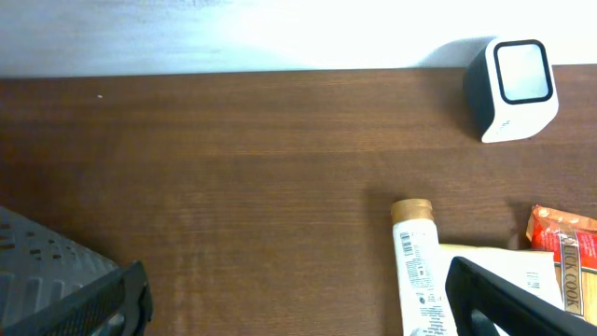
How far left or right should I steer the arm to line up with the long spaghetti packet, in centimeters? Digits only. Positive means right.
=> +31.6
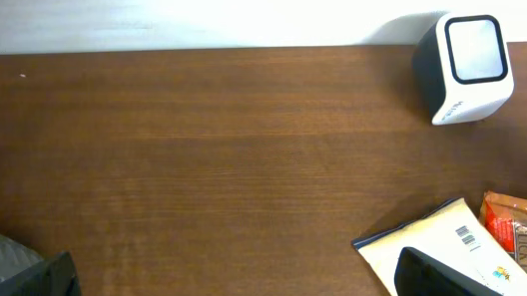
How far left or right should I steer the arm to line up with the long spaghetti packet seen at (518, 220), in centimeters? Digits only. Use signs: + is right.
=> +31.6
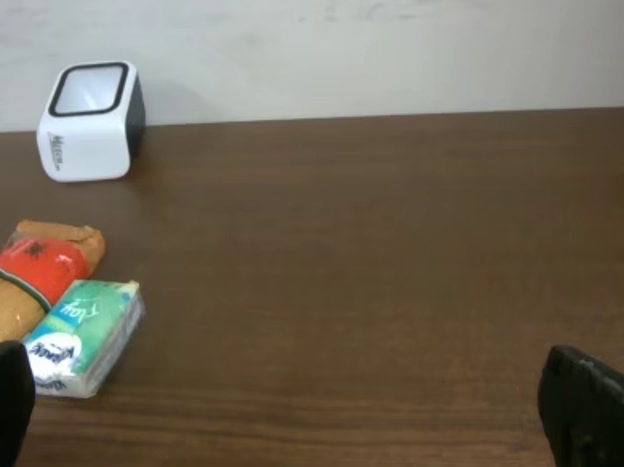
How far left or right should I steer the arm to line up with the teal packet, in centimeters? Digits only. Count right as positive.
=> -12.1
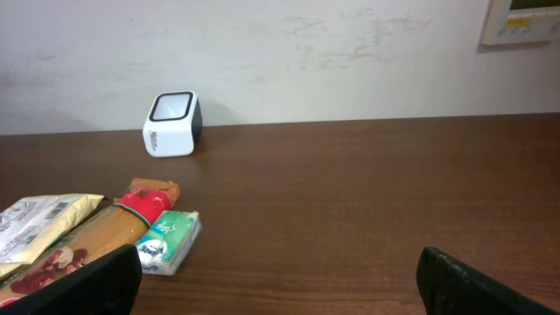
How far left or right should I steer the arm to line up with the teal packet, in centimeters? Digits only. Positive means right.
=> -12.1
